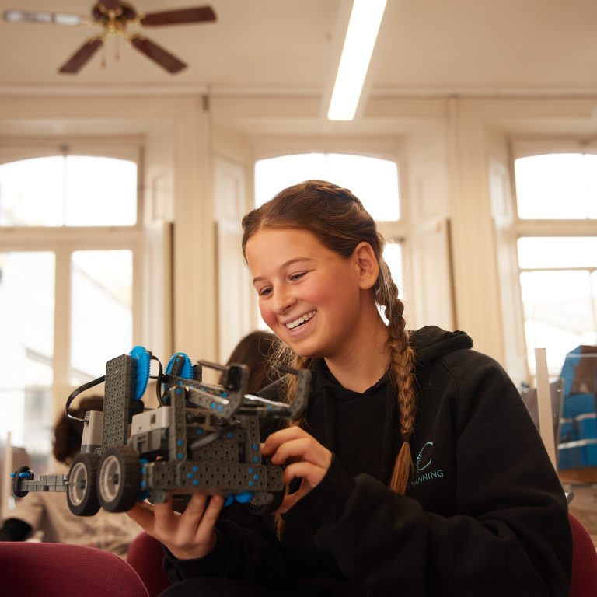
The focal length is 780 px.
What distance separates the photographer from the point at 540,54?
568 centimetres

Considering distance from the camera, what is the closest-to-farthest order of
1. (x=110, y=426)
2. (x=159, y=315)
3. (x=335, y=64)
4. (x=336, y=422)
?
(x=110, y=426) → (x=336, y=422) → (x=335, y=64) → (x=159, y=315)

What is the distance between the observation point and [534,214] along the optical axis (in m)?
6.41

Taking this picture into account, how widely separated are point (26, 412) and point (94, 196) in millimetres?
1763

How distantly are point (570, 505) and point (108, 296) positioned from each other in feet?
13.9

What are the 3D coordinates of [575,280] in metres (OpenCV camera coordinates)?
(2.21, -0.15, 6.25)

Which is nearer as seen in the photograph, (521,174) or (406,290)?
(406,290)

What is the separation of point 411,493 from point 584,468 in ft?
5.79

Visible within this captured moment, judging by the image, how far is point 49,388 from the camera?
594 centimetres

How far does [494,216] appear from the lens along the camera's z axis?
603cm

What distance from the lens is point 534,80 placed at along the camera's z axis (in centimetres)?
607

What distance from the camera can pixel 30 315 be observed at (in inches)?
239

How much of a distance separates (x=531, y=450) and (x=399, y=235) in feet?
16.9

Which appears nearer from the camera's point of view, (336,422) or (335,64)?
(336,422)

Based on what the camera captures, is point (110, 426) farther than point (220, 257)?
No

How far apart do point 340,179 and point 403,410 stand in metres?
5.11

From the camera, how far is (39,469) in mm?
5723

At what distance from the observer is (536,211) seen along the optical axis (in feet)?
21.1

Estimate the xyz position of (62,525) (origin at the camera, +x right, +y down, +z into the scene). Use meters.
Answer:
(-0.96, 0.93, 3.20)

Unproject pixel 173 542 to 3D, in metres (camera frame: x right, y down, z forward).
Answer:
(-0.20, 0.40, 1.29)

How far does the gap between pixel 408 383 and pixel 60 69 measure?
4.06 m

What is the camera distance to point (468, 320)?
5.79m

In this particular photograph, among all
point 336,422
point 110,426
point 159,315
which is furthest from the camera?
point 159,315
